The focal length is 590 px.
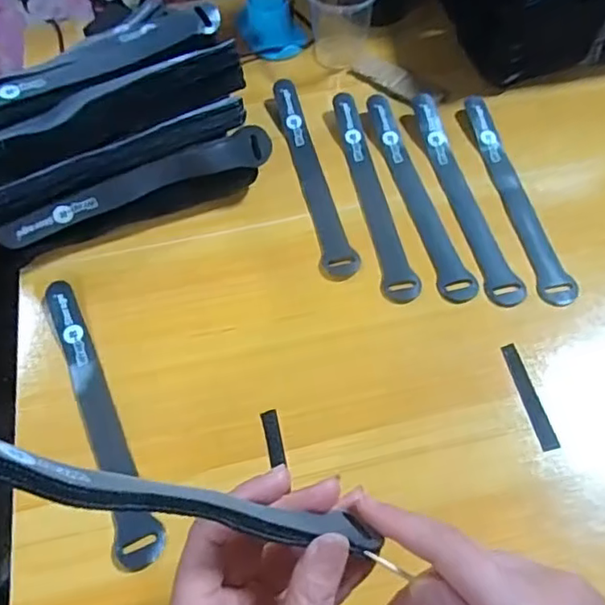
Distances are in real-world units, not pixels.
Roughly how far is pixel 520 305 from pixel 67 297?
320 mm

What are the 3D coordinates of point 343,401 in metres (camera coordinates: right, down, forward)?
(0.026, 0.064, 0.380)

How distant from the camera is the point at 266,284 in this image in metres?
0.43

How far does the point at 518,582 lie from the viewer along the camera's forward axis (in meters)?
0.22

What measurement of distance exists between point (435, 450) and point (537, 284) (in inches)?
5.69

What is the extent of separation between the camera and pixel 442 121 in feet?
1.70

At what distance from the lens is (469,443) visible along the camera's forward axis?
0.37m

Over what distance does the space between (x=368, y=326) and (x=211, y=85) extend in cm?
23.4

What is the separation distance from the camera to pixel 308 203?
0.47 metres

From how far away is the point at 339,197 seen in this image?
47.2cm

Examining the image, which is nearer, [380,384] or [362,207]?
[380,384]

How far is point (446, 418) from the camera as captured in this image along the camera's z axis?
1.228 ft

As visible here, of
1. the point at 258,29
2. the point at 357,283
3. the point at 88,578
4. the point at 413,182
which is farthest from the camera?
the point at 258,29

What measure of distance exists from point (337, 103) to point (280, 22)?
137 mm

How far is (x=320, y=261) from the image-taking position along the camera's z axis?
438mm

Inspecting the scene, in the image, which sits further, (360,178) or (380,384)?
(360,178)

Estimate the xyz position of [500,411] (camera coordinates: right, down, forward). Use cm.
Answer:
(12.5, 6.9, 37.0)

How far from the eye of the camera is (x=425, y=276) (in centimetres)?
42.5

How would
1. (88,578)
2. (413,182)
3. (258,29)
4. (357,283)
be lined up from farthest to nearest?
(258,29)
(413,182)
(357,283)
(88,578)

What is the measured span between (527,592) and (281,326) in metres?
0.23

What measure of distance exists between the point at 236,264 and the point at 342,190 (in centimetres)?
10.9

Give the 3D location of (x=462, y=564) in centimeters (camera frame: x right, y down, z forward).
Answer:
(6.2, 10.2, 22.8)

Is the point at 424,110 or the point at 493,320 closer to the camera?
the point at 493,320
